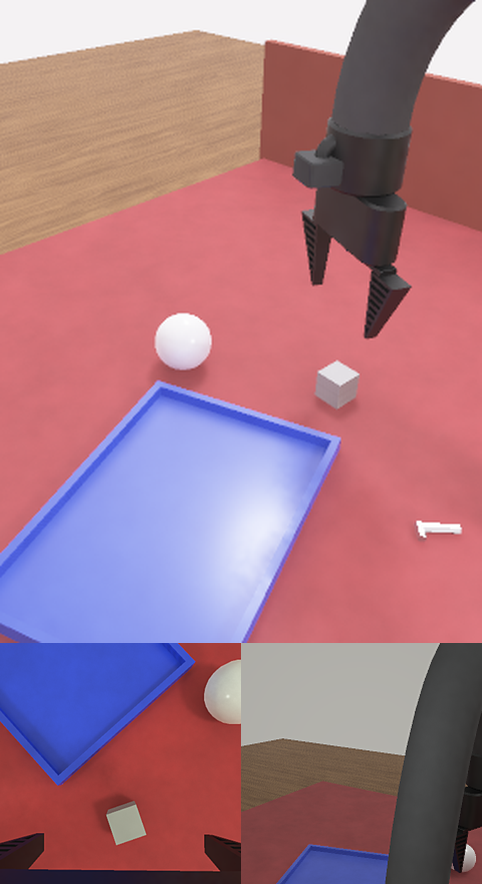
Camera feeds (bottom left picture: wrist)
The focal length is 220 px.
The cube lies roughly 8.7 centimeters from the fingertips.
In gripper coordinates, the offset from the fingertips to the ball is 10.8 centimeters to the right, 12.0 centimeters up and 6.1 centimeters forward.
